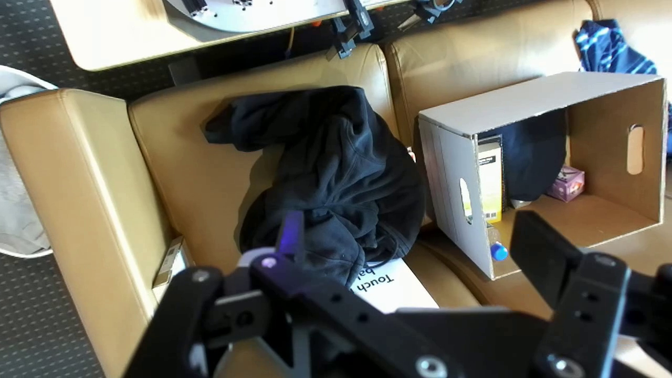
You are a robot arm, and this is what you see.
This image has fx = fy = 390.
Planning a pinch grasp on the small purple box located at 567,183: how wide is it?
Answer:
Roughly 7 centimetres
Can you tell me whether the table located at 121,37 or the open cardboard box located at 448,172 is closer to the camera?
Answer:
The table
What depth would a depth sensor at the camera report for the yellow package located at 491,181?
Answer:
Roughly 87 centimetres
For this image, determine the depth of the black cloth located at 336,179.
Answer:
Roughly 76 centimetres
